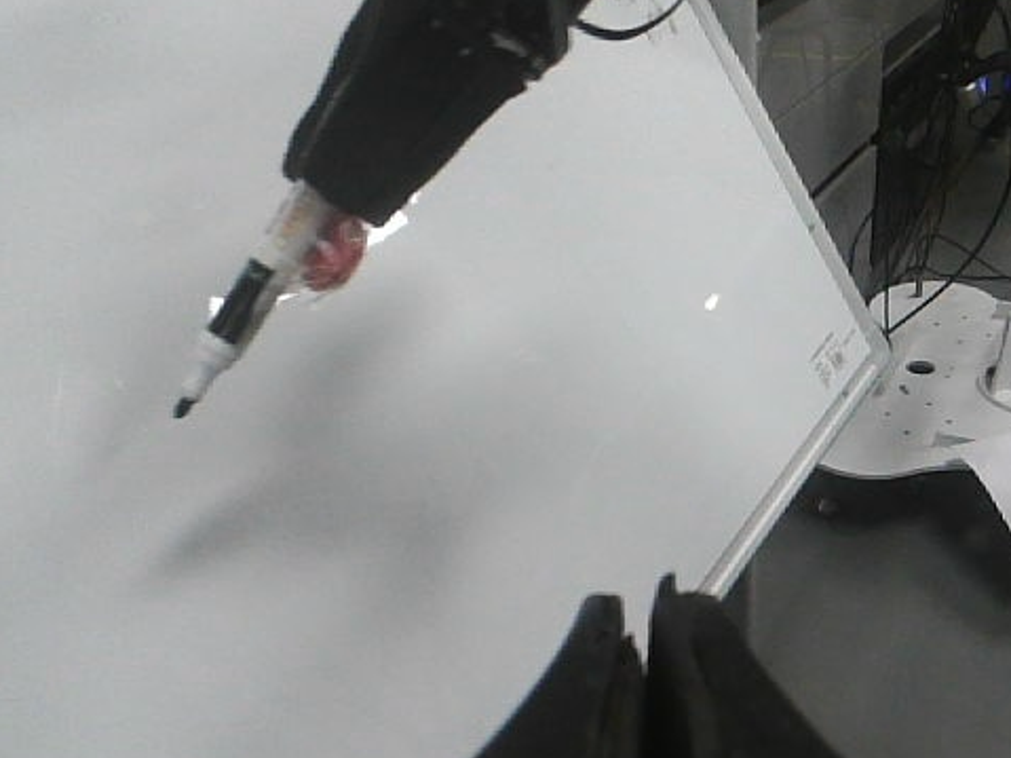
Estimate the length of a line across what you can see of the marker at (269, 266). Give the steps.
True size ≈ 8.0 cm
Opposite edges: (181, 389), (321, 196)
Apparent size = sqrt((321 - 181)^2 + (389 - 196)^2) = 238 px
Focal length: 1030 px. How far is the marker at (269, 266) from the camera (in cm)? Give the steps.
Depth = focal length * true size / apparent size = 1030 * 8.0 / 238 = 34.6 cm
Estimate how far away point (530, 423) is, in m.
0.528
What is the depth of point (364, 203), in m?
0.338
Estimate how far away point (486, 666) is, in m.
0.478
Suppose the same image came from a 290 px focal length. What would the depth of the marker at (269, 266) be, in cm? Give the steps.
Depth = focal length * true size / apparent size = 290 * 8.0 / 238 = 9.7 cm
